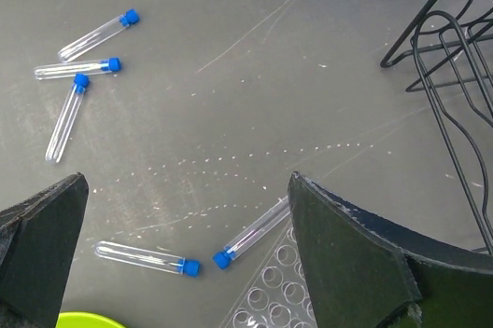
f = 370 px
Measured left/right from the fingertips, the tube rack at (271, 311) sits six centimetres right.
The distance between the lens and the tube rack at (271, 311) is twenty-nine centimetres.
